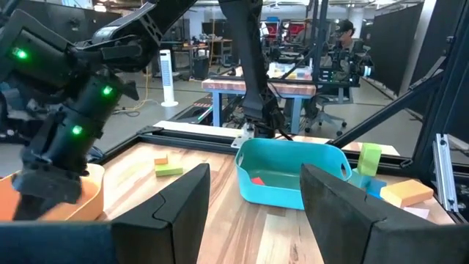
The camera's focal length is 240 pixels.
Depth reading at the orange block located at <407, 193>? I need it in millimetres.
Somewhere near 307 millimetres.
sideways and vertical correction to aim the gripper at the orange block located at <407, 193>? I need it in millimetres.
Go 214 millimetres to the right and 122 millimetres down.
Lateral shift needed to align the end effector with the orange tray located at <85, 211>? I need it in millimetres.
About 247 millimetres to the left, I think.
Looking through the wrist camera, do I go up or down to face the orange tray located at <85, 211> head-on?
Direction: down.
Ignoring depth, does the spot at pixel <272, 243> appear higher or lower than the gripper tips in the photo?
In the photo, the spot at pixel <272, 243> appears lower than the gripper tips.
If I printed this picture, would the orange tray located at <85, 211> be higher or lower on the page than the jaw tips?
The orange tray located at <85, 211> is lower in the picture.
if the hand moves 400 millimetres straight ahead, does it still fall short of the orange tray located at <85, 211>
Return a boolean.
False
